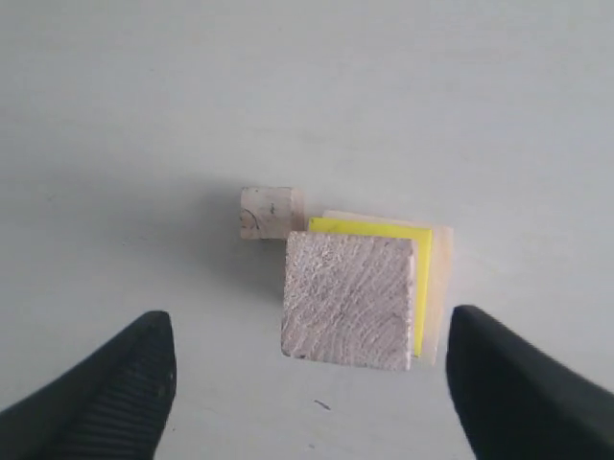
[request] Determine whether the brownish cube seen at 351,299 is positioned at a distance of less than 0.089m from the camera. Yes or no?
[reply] no
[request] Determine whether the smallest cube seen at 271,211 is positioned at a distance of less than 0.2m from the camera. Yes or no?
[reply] no
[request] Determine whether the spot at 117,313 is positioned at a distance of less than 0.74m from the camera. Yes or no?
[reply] yes
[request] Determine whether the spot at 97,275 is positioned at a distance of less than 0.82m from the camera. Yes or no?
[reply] yes
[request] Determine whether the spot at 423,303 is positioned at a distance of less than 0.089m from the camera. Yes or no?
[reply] no
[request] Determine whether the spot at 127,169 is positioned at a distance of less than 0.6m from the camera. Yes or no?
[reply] yes
